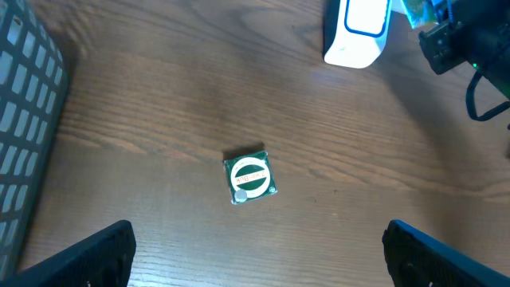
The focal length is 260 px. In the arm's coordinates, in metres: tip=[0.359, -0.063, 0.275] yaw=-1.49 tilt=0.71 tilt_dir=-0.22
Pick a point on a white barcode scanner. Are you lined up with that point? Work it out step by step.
White barcode scanner: at (356, 21)
Going straight down, the gripper lands at: (206, 210)
Error right in the image ≈ 0.210 m
Error up in the image ≈ 0.287 m
Image right, in the arm's axes = (cos(yaw), sin(yaw)) = (cos(-1.49), sin(-1.49)) = (0.081, -0.997)
Image up, in the arm's axes = (-sin(yaw), cos(yaw)) = (0.997, 0.081)
Move = error right × image right + error up × image up = 0.210 × (0.081, -0.997) + 0.287 × (0.997, 0.081) = (0.303, -0.186) m
New position = tip + move = (0.359, -0.063) + (0.303, -0.186) = (0.662, -0.249) m
Length of the move = √(0.303² + (-0.186)²) = 0.356 m
Lined up (within 0.02 m)? 0.356 ≥ 0.02, so no
